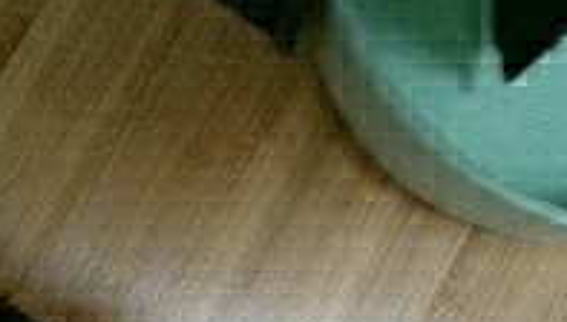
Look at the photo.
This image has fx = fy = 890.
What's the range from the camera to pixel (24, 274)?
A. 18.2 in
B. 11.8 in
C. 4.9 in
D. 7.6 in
D. 7.6 in

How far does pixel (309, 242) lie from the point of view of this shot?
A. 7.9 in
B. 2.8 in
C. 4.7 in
A. 7.9 in

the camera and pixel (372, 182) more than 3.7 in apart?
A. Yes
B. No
A. Yes

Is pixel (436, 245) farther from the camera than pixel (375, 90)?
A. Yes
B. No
A. Yes

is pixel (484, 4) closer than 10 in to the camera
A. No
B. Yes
B. Yes

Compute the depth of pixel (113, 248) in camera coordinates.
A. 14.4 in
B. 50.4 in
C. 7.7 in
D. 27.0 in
C. 7.7 in

